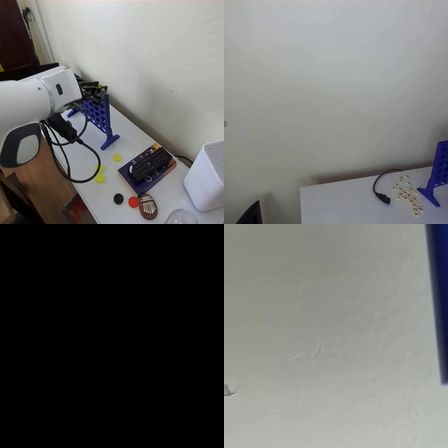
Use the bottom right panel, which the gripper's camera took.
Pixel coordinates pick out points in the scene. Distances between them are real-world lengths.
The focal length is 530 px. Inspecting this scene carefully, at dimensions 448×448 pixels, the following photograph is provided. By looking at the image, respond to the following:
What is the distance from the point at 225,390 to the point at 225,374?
10mm

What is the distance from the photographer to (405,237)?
37.8cm

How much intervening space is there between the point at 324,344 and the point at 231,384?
0.063 meters

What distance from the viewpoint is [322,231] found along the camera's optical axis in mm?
375

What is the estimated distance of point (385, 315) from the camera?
1.209 feet

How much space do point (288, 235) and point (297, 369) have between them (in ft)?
0.294

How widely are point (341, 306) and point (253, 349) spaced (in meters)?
0.064

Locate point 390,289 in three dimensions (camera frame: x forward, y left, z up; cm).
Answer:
(37.2, -3.8, 3.3)

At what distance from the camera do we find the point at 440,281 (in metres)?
0.159

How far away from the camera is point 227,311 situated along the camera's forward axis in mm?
362

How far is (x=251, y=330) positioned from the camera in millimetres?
360

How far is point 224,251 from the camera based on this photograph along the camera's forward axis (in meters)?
0.368

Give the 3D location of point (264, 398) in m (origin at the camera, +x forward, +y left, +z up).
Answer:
(0.354, 0.044, -0.041)

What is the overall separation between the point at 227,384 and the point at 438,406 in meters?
0.138

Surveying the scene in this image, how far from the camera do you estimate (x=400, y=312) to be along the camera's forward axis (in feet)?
1.213

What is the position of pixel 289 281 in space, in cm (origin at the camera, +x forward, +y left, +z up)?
(36.8, 2.9, 3.5)

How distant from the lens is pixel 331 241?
374mm
